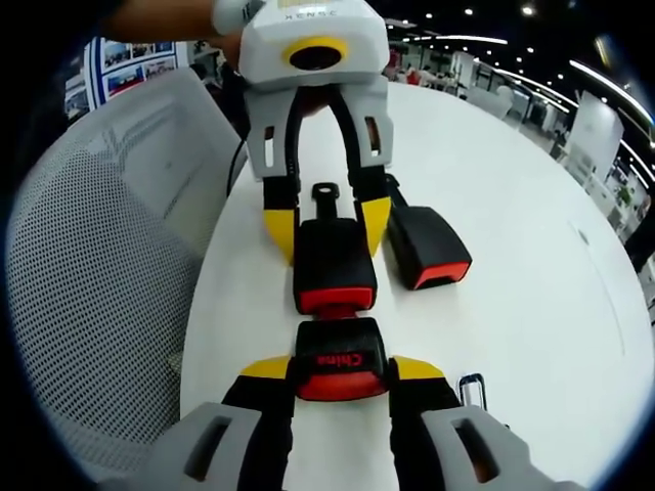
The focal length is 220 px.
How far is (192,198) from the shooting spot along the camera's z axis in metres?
0.209

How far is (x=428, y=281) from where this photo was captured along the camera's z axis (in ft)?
0.505

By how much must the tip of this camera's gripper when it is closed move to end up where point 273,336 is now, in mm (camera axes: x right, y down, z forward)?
(-46, -4, 14)

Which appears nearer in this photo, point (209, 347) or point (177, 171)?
point (209, 347)

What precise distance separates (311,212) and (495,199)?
10.75 inches

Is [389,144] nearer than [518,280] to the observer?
Yes

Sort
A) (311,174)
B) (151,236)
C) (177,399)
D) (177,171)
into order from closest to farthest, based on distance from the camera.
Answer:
1. (177,399)
2. (151,236)
3. (177,171)
4. (311,174)

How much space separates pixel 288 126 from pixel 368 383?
16.2cm

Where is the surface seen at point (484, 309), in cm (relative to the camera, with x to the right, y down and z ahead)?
(13.0, 4.9, 15.0)

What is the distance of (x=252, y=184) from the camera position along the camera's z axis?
25.2cm

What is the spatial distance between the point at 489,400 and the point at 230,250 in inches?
10.04

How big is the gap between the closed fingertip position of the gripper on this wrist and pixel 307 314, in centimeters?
3.4

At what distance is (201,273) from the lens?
16.8 cm

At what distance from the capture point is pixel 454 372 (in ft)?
0.393

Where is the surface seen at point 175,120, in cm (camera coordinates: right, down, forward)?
(-19.0, -15.9, 17.0)

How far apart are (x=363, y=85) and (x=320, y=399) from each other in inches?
7.62

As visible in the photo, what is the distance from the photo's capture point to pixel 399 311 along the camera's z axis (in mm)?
152

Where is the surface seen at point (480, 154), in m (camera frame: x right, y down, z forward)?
(0.325, -0.217, 0.363)

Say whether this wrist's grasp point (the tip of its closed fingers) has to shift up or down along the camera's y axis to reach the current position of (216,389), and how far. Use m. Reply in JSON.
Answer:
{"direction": "down", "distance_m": 0.031}

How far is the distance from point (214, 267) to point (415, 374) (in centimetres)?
17.5

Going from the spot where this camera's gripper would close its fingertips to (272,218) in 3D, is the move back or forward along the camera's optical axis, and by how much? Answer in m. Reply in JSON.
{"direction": "forward", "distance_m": 0.025}

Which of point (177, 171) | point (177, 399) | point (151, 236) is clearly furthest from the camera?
point (177, 171)

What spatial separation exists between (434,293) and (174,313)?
0.748 ft

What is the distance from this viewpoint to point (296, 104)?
12.0cm

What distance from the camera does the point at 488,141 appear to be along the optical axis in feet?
1.471

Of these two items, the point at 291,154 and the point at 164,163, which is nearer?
the point at 291,154

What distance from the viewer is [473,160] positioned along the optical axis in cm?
33.6
